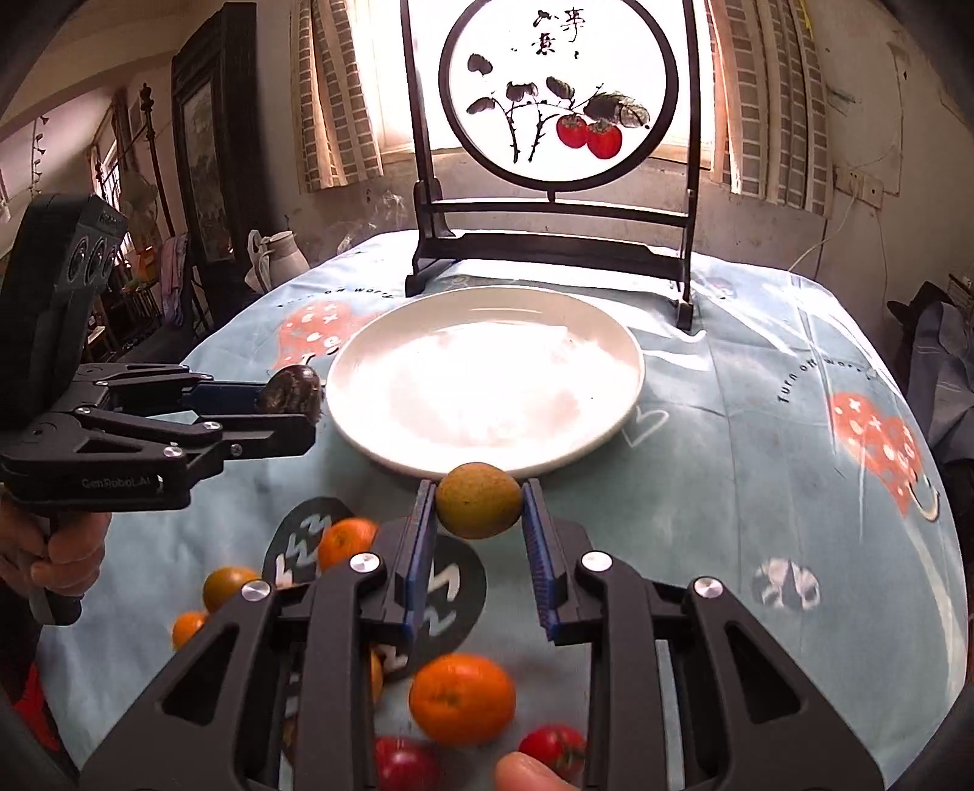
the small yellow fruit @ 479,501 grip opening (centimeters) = 3
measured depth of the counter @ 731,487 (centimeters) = 20
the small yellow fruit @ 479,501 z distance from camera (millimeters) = 106
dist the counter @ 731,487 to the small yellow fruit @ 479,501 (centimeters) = 19
